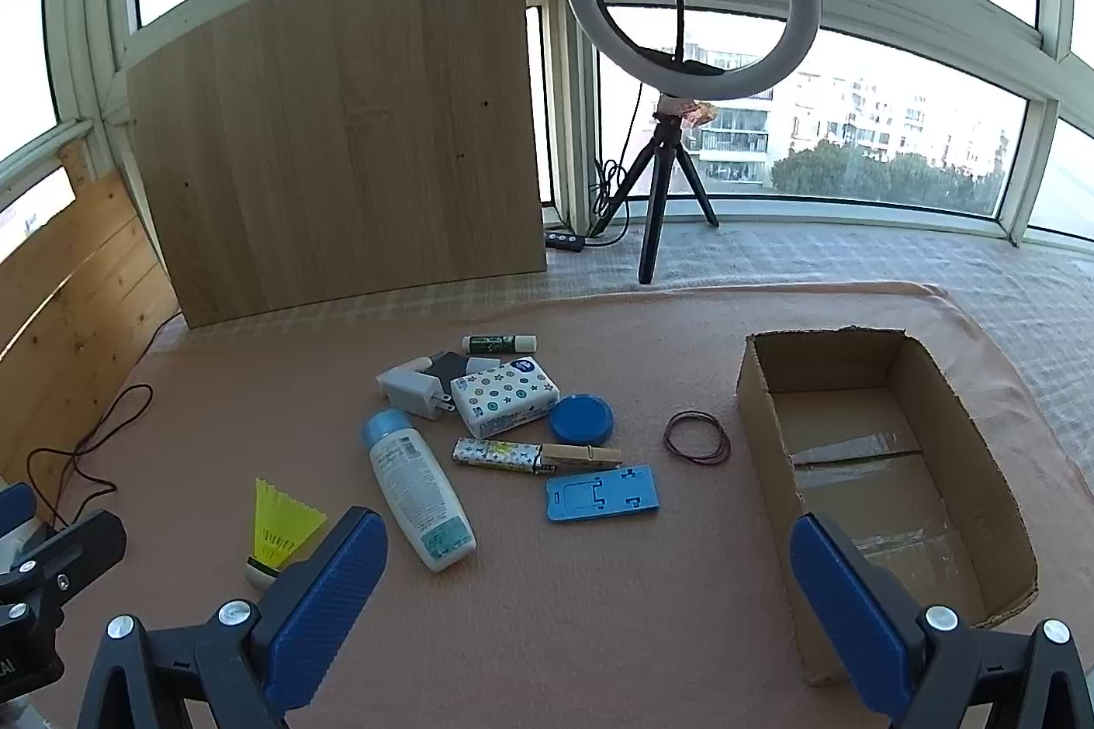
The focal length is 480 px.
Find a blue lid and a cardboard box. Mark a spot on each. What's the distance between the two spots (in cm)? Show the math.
Blue lid: pixel (582, 418), depth ~ 37.4 cm
Cardboard box: pixel (857, 429), depth ~ 35.7 cm
Gap in the image plane ~ 23.3 cm
Depth gap = 37.4 - 35.7 = 1.7 cm
Straight-line distance = sqrt(gap in the image plane**2 + depth gap**2) = sqrt(23.3**2 + 1.7**2) = 23.4 cm
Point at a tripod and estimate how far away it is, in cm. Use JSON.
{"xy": [663, 148], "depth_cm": 49.8}
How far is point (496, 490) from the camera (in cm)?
34.1
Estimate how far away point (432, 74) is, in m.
0.416
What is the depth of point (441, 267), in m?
0.544
